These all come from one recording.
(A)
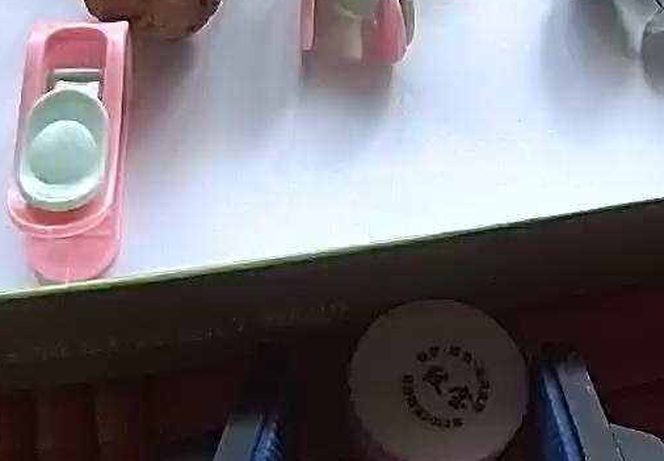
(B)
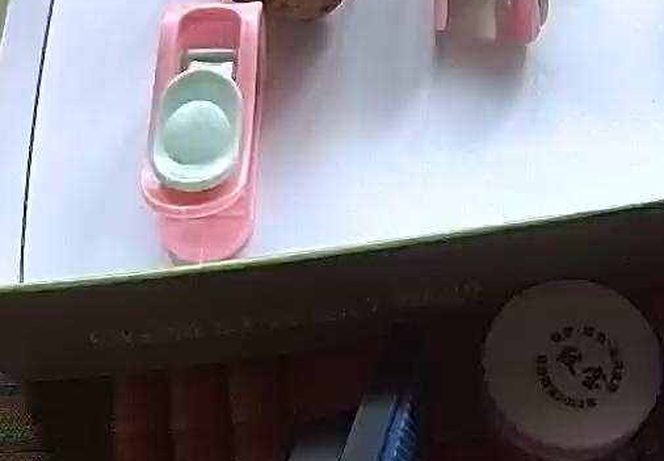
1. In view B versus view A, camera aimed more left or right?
Left
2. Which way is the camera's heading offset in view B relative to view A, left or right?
Left
